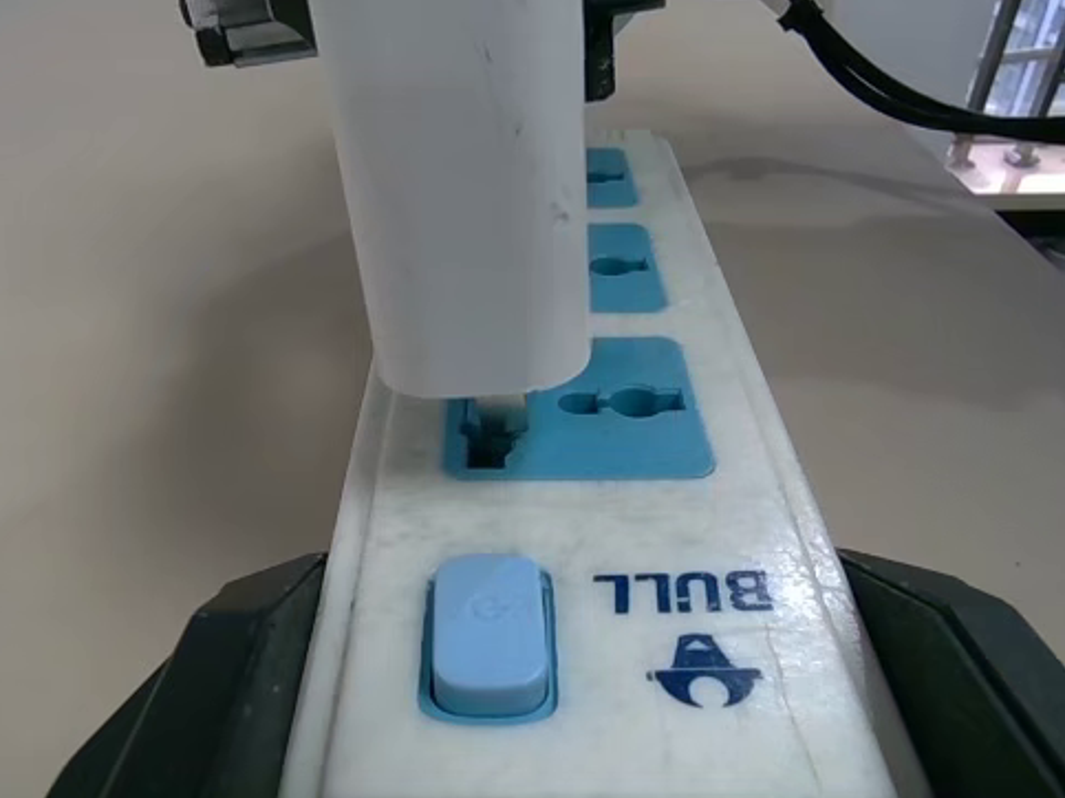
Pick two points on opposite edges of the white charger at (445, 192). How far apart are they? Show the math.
True size ≈ 2.2 cm
Endpoints: (344, 195), (584, 190)
Apparent size = √((584 - 344)² + (195 - 190)²) = 240 px
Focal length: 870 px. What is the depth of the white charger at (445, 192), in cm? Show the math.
Distance from the camera = focal length × true size / apparent size = 870 × 2.2 / 240 = 8.0 cm
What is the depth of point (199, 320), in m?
0.193
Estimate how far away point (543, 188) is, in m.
0.076
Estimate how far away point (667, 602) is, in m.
0.088
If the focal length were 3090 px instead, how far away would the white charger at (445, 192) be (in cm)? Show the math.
Distance from the camera = focal length × true size / apparent size = 3090 × 2.2 / 240 = 28.3 cm
